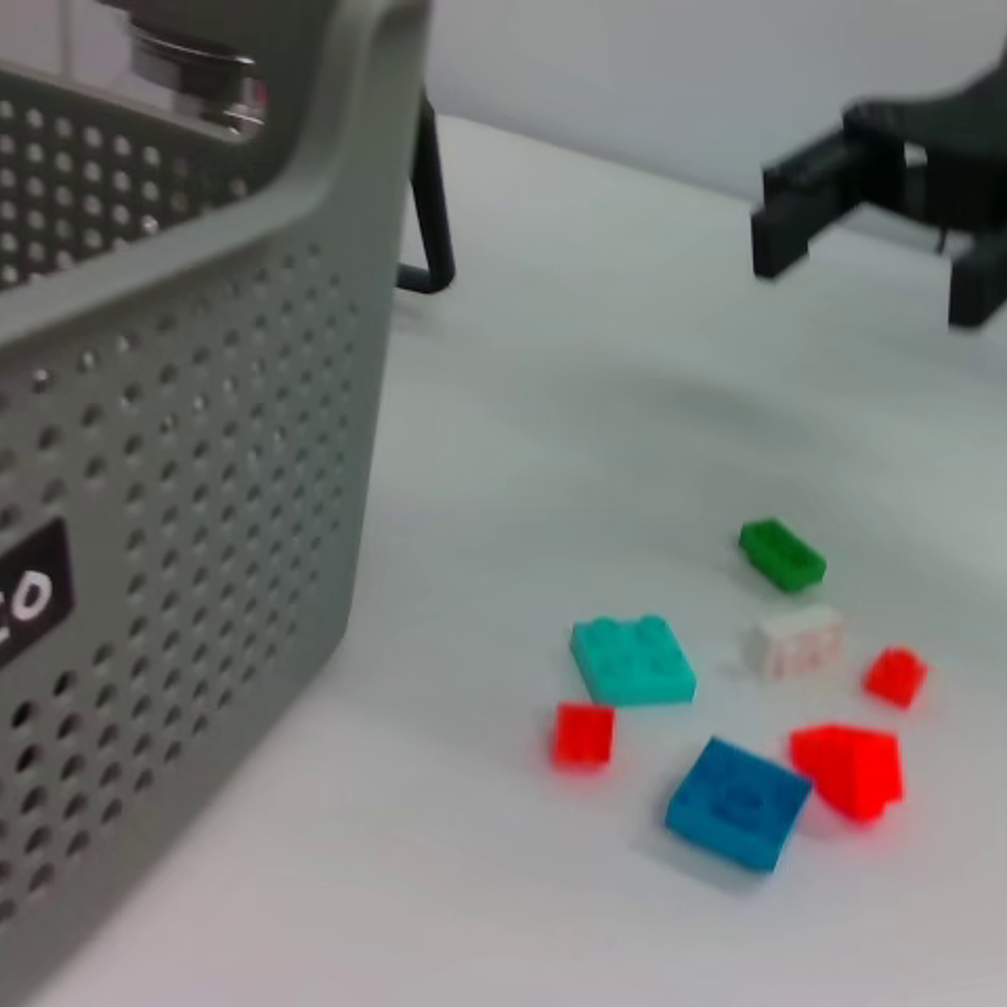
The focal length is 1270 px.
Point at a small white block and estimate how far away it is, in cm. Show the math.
Pixel: (800, 640)
Opposite edges: (791, 614), (806, 673)
Size in pixels = sqrt((806 - 791)^2 + (673 - 614)^2) = 61 px
Physical size: about 2.0 cm
Depth = focal length * physical size / size in pixels = 1270 * 2.0 / 61 = 41.6 cm
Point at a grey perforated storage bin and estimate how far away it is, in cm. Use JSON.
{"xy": [189, 282], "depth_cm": 23.0}
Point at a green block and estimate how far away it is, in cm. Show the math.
Pixel: (768, 544)
Opposite edges: (746, 527), (815, 585)
Size in pixels = sqrt((815 - 746)^2 + (585 - 527)^2) = 90 px
Physical size: about 3.3 cm
Depth = focal length * physical size / size in pixels = 1270 * 3.3 / 90 = 46.6 cm
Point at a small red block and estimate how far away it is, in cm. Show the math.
Pixel: (582, 745)
Opposite edges: (584, 705), (584, 766)
Size in pixels = 766 - 705 = 61 px
Physical size: about 1.7 cm
Depth = focal length * physical size / size in pixels = 1270 * 1.7 / 61 = 35.4 cm
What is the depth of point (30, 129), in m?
0.377
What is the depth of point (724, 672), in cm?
40.9
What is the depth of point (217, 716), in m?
0.299
